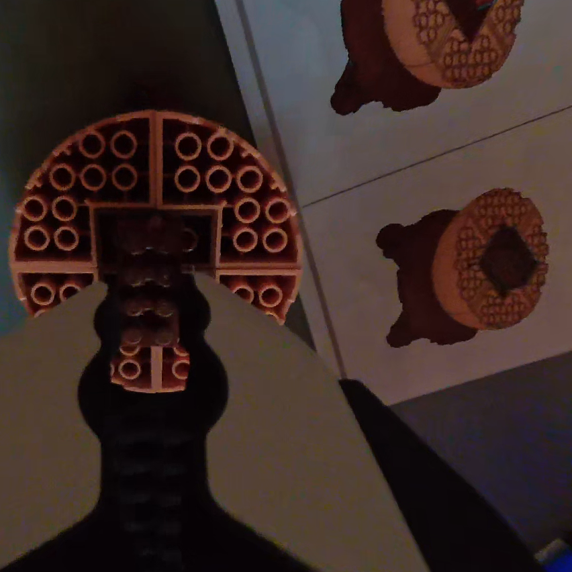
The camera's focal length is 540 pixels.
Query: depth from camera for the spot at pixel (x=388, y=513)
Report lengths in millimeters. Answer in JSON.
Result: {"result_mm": 74}
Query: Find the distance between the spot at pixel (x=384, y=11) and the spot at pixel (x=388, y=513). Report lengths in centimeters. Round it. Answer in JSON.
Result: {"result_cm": 16}
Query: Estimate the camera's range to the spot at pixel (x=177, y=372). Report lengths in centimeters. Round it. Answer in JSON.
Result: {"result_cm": 16}
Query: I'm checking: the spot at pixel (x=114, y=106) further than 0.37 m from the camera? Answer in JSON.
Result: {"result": false}
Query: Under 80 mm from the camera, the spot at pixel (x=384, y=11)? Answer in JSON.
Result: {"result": false}
